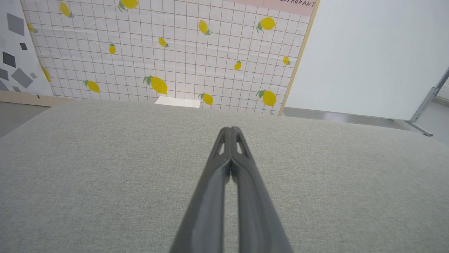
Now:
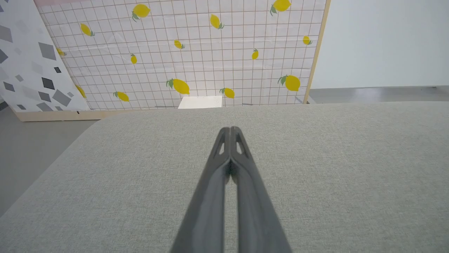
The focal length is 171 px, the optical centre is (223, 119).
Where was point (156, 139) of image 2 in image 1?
[123, 128]
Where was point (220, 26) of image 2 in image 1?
[207, 32]
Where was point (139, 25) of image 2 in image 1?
[124, 15]
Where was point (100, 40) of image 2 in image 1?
[79, 24]
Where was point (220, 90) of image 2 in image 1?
[199, 94]
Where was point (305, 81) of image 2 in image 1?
[281, 98]
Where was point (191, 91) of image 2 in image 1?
[168, 91]
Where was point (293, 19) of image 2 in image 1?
[276, 39]
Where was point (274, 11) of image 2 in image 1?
[260, 28]
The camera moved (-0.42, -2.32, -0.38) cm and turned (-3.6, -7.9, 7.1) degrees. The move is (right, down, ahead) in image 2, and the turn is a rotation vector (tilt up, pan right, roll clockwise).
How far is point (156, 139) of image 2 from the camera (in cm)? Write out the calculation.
Same point in image 1: (123, 128)
Lens distortion: small
Corrected for the turn = (123, 128) rotated by (3.6, 7.9, -7.1) degrees = (154, 127)
Shift in y = 127 − 139 = -12 px
Pixels from centre = 127 − 119 = 8 px
Depth = (focal length × move down − pixels from centre × move ahead) ÷ shift = (171 × (-2.32) − 8 × (-0.38)) ÷ (-12) = (-396.72 − (-3.04)) ÷ (-12) = -393.68 ÷ (-12) = 32.8 cm
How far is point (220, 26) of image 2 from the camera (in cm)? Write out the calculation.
Same point in image 1: (207, 32)
Lens distortion: small
Corrected for the turn = (207, 32) rotated by (3.6, 7.9, -7.1) degrees = (219, 20)
Shift in y = 20 − 26 = -6 px, too small to triangulate
Estimated depth ≈ 74.0 cm
